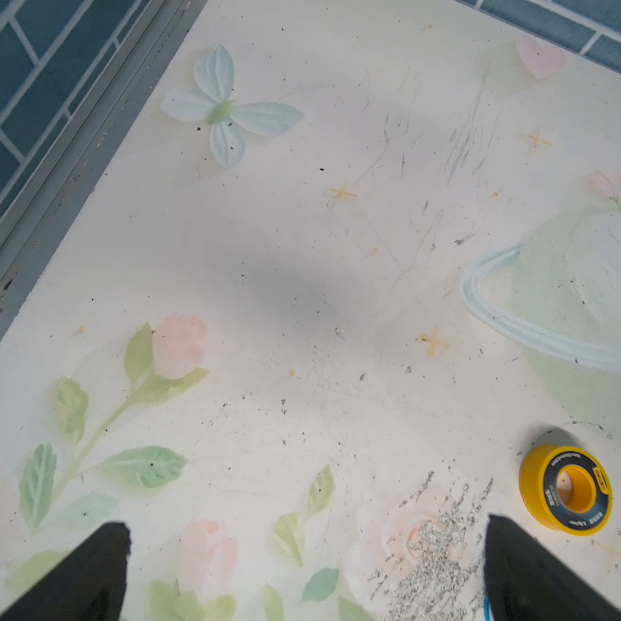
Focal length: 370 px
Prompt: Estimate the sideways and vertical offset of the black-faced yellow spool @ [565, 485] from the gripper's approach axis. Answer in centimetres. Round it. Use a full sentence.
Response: To line the gripper up with the black-faced yellow spool @ [565, 485] in its own frame, it should move 19 centimetres right and 13 centimetres down.

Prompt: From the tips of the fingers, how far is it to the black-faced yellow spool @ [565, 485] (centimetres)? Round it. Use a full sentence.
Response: Distance from the claw tips to the black-faced yellow spool @ [565, 485] is estimated at 26 centimetres.

